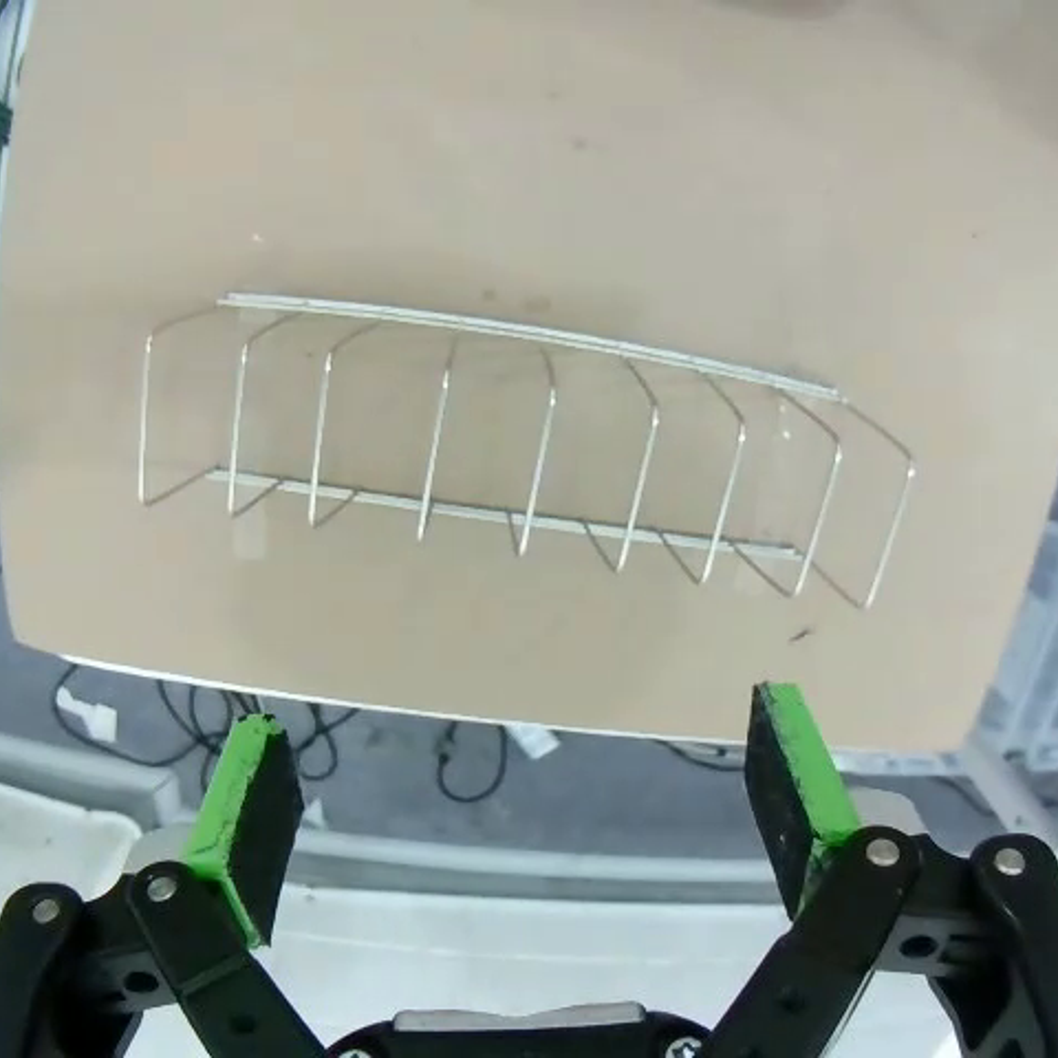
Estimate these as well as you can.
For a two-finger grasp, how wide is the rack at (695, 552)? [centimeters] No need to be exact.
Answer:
roughly 10 centimeters
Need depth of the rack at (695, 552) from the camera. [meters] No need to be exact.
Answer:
roughly 0.40 meters
